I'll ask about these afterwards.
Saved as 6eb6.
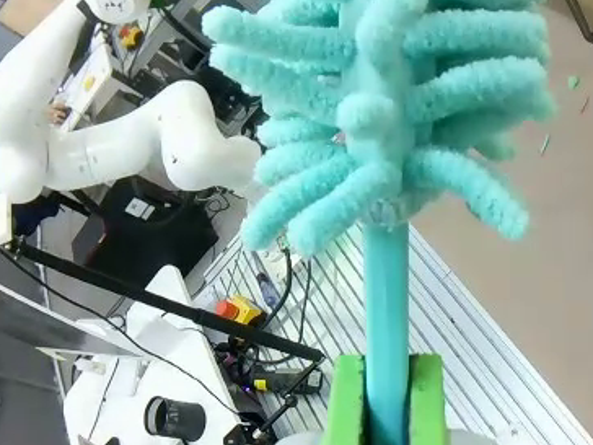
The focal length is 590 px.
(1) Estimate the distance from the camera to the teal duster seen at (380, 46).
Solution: 0.097 meters.
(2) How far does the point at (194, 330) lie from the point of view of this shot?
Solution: 1.257 meters.
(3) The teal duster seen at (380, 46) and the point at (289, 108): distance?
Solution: 0.024 meters.
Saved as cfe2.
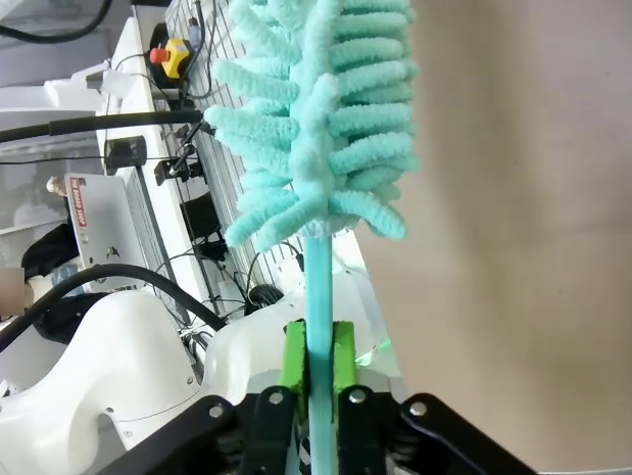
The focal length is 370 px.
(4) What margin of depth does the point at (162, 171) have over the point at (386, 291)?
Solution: 0.435 meters.
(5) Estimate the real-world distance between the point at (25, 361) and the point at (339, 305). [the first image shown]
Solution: 3.878 meters.
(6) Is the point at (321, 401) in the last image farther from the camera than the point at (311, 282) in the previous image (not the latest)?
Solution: No.
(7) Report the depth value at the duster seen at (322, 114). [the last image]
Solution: 0.098 meters.
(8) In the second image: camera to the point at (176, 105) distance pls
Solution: 0.864 meters.
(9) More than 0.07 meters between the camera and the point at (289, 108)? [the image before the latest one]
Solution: Yes.
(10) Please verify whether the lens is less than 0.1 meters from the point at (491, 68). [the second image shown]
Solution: No.
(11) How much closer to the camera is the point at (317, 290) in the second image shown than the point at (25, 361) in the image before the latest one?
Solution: 4.063 meters.
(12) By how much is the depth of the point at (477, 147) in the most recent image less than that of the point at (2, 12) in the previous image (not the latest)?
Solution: 2.643 meters.
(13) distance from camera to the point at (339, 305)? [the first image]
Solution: 1.144 meters.
